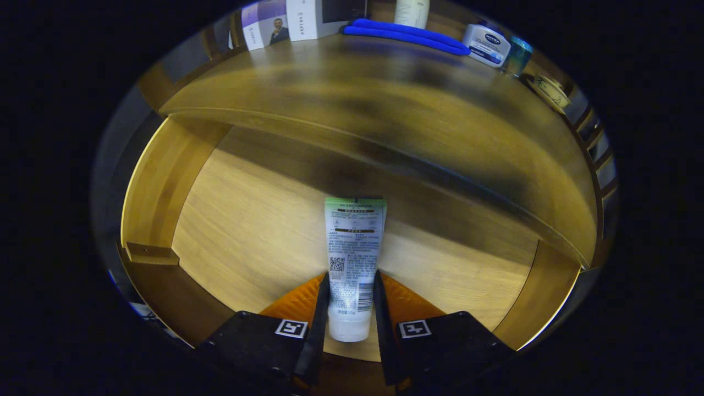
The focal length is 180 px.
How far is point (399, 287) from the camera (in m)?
0.116
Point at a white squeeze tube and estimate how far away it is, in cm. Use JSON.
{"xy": [352, 258], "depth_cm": 12.3}
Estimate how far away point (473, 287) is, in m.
0.144
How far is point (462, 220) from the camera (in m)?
0.163
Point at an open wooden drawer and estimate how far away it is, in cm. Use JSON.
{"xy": [247, 220], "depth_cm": 16.8}
